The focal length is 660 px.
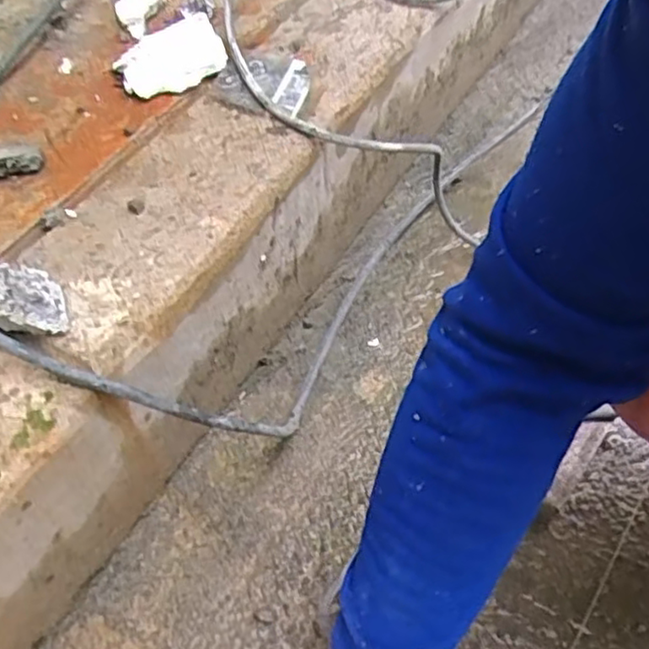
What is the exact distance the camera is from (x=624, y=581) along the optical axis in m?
0.51

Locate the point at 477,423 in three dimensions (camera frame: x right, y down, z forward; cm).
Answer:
(7.0, 4.6, 30.0)

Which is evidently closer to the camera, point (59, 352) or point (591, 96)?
point (591, 96)

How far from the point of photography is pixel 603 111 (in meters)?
0.24

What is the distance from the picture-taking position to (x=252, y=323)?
58.0 centimetres

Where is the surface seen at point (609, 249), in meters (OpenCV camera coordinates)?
(0.107, -0.028, 0.250)

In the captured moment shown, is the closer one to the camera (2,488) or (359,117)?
(2,488)

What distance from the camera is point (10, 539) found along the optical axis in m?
0.40

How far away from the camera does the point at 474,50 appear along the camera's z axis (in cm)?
80.4

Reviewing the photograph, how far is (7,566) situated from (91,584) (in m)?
0.12

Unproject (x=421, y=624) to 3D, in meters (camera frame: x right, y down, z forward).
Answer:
(0.048, 0.149, 0.318)

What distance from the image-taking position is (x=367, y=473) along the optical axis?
1.883 feet

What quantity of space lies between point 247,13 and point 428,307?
32.7 cm

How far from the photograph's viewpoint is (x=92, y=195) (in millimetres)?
504

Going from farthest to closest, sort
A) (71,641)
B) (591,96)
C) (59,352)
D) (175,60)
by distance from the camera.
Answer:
(175,60), (71,641), (59,352), (591,96)

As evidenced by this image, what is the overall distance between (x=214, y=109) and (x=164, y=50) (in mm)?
69

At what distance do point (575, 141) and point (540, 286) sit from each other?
0.190 ft

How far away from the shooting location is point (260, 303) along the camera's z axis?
1.895ft

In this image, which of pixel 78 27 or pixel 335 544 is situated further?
pixel 78 27

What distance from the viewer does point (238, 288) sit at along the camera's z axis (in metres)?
0.53

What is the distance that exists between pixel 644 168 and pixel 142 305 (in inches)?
12.74

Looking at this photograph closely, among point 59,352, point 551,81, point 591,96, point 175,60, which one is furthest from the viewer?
point 551,81

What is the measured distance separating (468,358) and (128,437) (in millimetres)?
277
